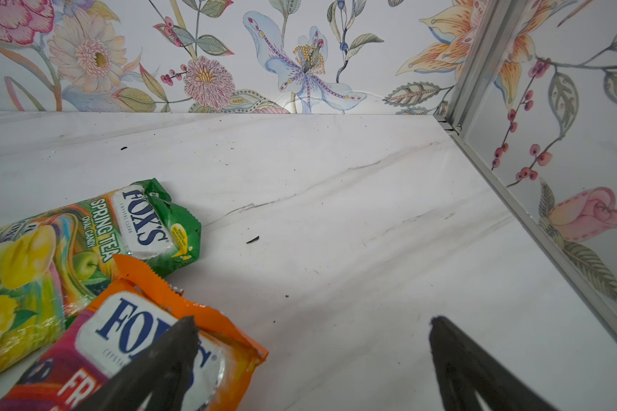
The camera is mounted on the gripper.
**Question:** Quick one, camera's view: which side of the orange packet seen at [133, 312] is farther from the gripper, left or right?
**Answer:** Left

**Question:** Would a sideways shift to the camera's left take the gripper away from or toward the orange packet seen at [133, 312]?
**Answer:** Toward

